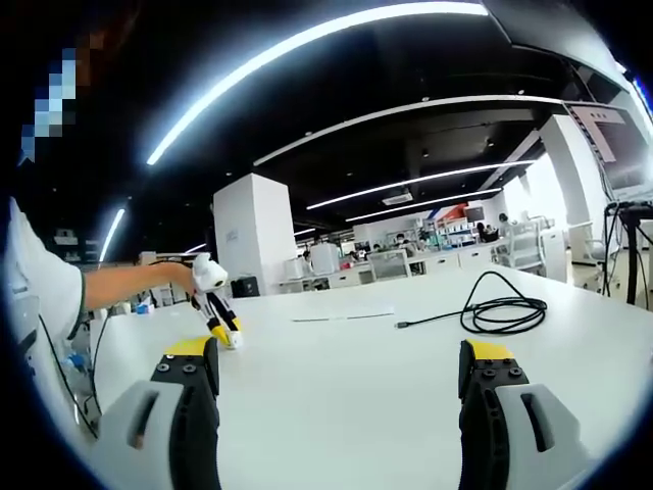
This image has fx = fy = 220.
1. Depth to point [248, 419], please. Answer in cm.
16.7 centimetres
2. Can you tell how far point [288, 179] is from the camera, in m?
4.211 metres
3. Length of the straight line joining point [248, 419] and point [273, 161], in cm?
389.4 centimetres
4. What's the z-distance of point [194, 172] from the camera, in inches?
116.3 inches
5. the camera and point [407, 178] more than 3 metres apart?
yes
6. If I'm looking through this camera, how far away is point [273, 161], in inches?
137.0 inches
